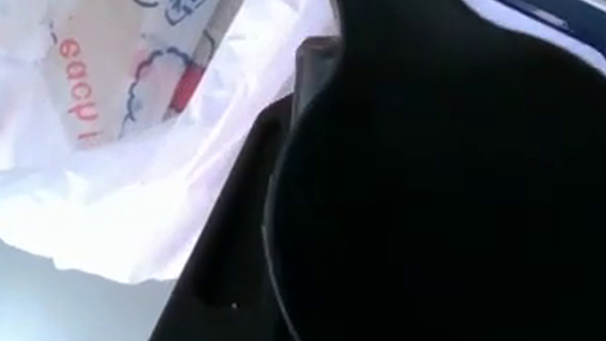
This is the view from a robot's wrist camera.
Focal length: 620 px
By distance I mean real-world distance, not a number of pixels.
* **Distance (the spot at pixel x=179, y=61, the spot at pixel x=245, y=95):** 12.7 centimetres
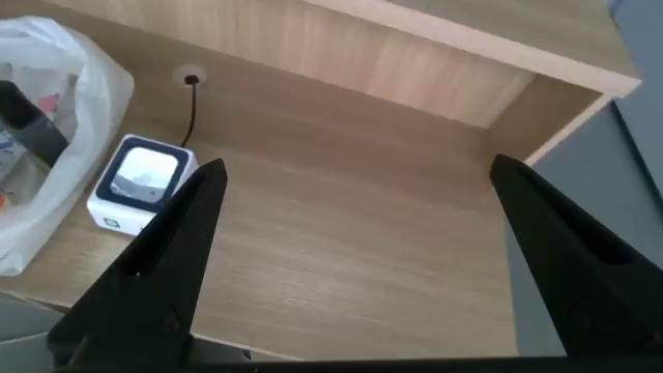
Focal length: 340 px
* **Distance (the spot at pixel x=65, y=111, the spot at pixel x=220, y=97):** 21.8 centimetres
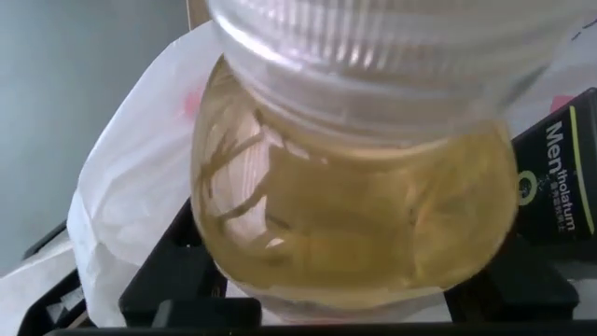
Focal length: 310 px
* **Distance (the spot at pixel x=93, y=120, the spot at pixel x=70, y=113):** 9.9 centimetres
